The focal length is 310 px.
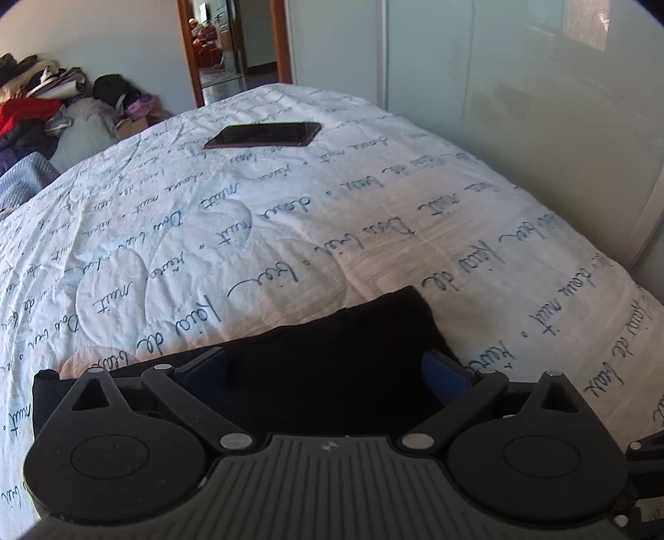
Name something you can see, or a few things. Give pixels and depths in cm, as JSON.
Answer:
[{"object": "white quilt", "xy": [291, 216], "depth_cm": 25.2}]

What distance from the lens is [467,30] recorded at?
43.2 cm

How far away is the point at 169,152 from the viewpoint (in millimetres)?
383

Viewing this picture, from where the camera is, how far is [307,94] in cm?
48.9

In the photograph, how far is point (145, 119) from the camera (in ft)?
5.182

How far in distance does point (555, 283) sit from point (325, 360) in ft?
0.607

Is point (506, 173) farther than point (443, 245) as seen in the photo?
Yes

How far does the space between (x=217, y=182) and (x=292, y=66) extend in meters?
1.278

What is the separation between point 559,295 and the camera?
18.3 centimetres

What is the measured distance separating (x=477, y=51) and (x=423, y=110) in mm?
238

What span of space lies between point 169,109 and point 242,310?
236.7 cm

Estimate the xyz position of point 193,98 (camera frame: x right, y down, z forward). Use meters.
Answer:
(-1.030, -1.360, 1.904)

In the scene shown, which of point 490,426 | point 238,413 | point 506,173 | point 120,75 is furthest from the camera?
point 120,75

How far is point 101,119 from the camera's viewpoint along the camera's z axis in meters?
1.288

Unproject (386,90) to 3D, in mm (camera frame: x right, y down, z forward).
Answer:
(164, -534, 756)

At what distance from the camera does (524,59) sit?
0.371 meters

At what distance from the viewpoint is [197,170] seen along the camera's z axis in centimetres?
33.0

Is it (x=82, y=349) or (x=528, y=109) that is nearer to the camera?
(x=82, y=349)
